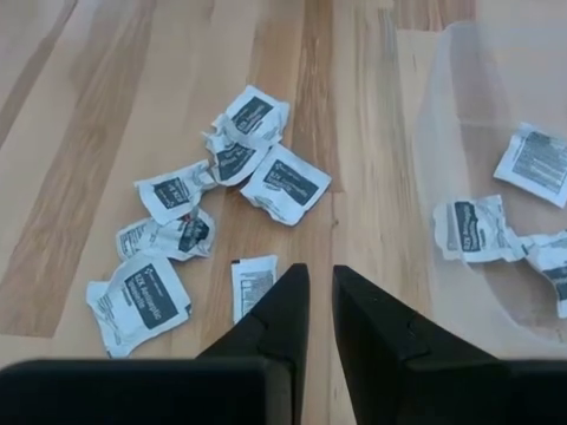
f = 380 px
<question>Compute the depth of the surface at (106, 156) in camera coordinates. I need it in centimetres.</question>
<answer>28.6 centimetres</answer>
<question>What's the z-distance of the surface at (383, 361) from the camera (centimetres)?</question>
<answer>6.6 centimetres</answer>
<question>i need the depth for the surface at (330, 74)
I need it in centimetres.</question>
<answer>32.9 centimetres</answer>
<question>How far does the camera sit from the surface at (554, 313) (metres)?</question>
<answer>0.231 metres</answer>
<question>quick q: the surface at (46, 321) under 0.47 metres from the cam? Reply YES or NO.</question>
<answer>YES</answer>
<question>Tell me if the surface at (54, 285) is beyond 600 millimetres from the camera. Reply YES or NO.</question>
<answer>NO</answer>
